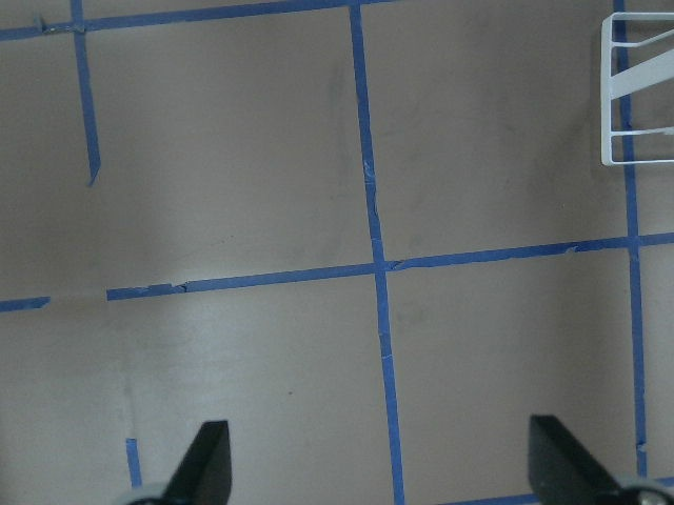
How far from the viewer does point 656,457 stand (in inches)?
18.56

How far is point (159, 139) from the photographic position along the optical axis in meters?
0.436

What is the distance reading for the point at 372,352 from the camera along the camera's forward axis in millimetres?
457

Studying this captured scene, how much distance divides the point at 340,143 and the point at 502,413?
0.296 metres

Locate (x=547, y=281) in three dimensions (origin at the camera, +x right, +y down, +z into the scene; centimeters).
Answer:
(19.3, 2.7, 45.5)

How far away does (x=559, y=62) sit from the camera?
43.8cm

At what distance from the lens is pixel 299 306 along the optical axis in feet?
1.481

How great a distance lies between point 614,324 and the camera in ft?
1.507

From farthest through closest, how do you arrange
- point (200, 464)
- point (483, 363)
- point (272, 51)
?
point (483, 363) > point (272, 51) > point (200, 464)

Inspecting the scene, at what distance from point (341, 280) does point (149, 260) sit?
17.6 centimetres

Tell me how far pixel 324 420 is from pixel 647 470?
1.043 feet

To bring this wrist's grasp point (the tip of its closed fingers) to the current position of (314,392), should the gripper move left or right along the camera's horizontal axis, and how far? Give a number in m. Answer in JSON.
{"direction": "left", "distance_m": 0.035}

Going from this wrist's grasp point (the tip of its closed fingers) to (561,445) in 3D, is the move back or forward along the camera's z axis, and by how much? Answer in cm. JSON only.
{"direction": "back", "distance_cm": 3.6}

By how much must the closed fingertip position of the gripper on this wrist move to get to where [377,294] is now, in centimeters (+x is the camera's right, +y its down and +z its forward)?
(2.4, -1.9, 29.2)

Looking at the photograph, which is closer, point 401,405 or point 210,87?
point 210,87

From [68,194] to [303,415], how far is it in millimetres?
294

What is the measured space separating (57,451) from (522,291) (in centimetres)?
46.0

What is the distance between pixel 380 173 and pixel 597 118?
0.203 meters

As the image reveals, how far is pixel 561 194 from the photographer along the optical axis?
17.64 inches

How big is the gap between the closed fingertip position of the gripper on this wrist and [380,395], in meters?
0.311

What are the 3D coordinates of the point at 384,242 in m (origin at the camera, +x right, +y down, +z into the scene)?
(0.042, -0.009, 0.448)

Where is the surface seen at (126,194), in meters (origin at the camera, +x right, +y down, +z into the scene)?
(-0.190, -0.053, 0.439)

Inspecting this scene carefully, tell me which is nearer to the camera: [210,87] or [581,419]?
[210,87]

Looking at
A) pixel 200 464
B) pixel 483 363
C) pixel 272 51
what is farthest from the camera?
pixel 483 363

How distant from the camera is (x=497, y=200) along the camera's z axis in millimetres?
447

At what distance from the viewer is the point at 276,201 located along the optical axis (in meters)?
0.443
